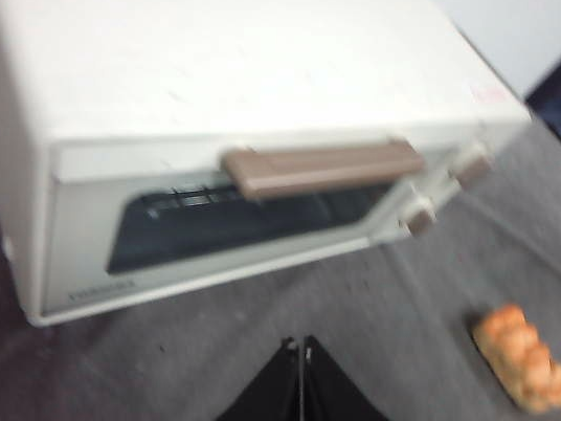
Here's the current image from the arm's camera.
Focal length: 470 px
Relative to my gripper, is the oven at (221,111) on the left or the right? Left.
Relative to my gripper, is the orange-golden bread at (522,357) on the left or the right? Right.
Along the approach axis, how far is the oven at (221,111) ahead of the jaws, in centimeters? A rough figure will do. 13 centimeters.
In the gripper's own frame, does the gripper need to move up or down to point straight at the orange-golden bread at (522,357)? Down.
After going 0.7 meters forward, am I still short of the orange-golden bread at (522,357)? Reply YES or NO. NO.
